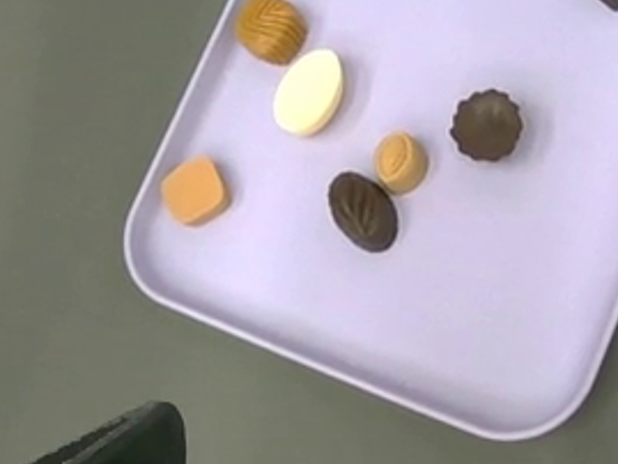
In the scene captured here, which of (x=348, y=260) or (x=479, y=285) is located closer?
(x=479, y=285)

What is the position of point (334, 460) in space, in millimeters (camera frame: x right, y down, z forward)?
(11, 93, 366)

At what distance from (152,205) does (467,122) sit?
0.15 metres

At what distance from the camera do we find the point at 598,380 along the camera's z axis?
1.086 feet

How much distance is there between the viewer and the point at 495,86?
1.257ft

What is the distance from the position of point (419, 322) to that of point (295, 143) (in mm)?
103

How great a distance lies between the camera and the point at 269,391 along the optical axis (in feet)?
1.27

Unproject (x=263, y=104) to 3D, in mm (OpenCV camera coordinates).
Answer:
(-19, -58, 428)

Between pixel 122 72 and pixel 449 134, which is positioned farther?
pixel 122 72

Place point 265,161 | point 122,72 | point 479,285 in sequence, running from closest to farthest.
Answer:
1. point 479,285
2. point 265,161
3. point 122,72

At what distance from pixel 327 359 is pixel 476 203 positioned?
9.0 centimetres

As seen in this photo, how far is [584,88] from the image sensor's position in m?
0.37

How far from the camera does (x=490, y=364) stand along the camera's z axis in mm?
349

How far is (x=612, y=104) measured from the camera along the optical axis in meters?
0.36

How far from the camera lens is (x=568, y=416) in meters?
0.32

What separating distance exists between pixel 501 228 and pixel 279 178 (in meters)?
0.11

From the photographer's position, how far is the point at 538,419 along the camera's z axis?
13.18 inches

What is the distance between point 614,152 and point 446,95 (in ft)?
0.26

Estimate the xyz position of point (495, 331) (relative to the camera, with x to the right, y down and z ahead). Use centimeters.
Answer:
(7.4, 4.0, 35.2)

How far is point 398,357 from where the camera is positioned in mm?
366

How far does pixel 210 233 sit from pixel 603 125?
18.0 centimetres

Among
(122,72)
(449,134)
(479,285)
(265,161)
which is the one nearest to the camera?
(479,285)

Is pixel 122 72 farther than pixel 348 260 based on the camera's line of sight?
Yes
